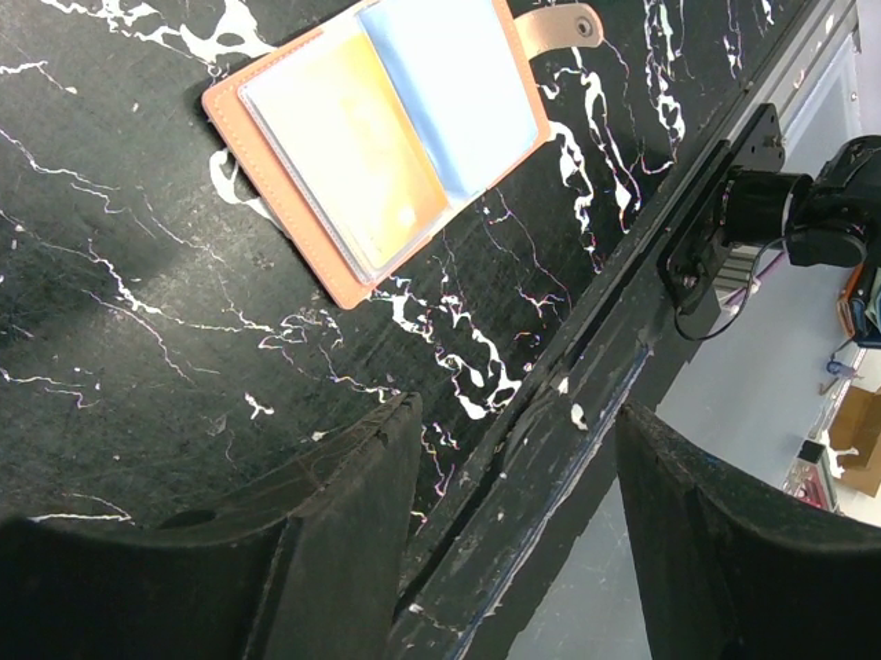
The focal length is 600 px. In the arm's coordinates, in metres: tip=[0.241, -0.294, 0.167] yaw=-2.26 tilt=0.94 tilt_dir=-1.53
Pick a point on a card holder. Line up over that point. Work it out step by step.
Card holder: pixel (362, 206)
Spot straight below the gripper: (262, 300)
Error right in the picture ≈ 0.043 m
Error up in the picture ≈ 0.037 m
Picture right, in the arm's axes = (cos(yaw), sin(yaw)) = (cos(-2.26), sin(-2.26)) = (-0.636, -0.772)
Picture up, in the arm's axes = (-sin(yaw), cos(yaw)) = (0.772, -0.636)
Move = error right · picture right + error up · picture up = 0.043 · (-0.636, -0.772) + 0.037 · (0.772, -0.636) = (0.001, -0.057) m
Target = tip + move = (0.241, -0.294) + (0.001, -0.057) = (0.242, -0.351) m
Length of the move = √(0.001² + (-0.057)²) = 0.057 m
Already lined up (within 0.02 m)? 0.057 ≥ 0.02, so no
